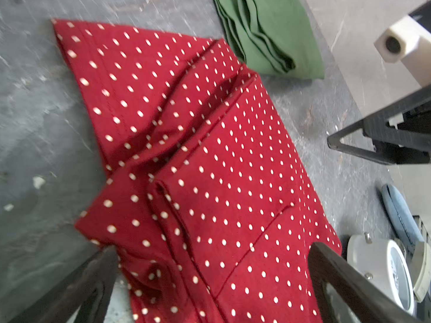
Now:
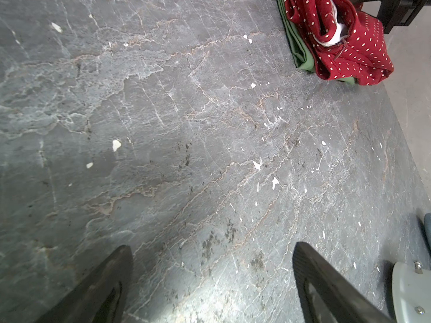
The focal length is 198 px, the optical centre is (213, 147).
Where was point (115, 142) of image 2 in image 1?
[37, 179]
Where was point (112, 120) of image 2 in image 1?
[32, 158]
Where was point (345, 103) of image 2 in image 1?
[296, 94]
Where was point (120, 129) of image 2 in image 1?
[42, 165]
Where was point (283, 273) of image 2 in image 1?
hidden
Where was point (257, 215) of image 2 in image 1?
hidden
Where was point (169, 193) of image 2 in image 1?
hidden
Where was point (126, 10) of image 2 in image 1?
[41, 43]
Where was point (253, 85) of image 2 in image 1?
hidden
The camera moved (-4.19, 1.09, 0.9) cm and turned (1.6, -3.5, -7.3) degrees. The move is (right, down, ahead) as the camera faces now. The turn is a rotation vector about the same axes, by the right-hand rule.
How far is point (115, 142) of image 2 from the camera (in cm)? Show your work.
Same point in image 1: (37, 179)
Lens distortion: small
Without the rotation = (37, 179) rotated by (-1.6, 3.5, 7.3) degrees = (54, 162)
Parallax in x = 54 - 115 = -61 px
Pixels from centre = 54 - 213 = -159 px
Depth = (focal length * move right - pixels from centre * move ahead) / parallax = (198 * (-4.19) - (-159) * 0.9) / (-61) = (-829.62 - (-143.1)) / (-61) = -686.52 / (-61) = 11.3 cm
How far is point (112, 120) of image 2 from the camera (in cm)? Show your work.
Same point in image 1: (32, 158)
Lens distortion: small
Without the rotation = (32, 158) rotated by (-1.6, 3.5, 7.3) degrees = (53, 142)
Parallax in x = 53 - 112 = -59 px
Pixels from centre = 53 - 213 = -160 px
Depth = (focal length * move right - pixels from centre * move ahead) / parallax = (198 * (-4.19) - (-160) * 0.9) / (-59) = (-829.62 - (-144)) / (-59) = -685.62 / (-59) = 11.6 cm
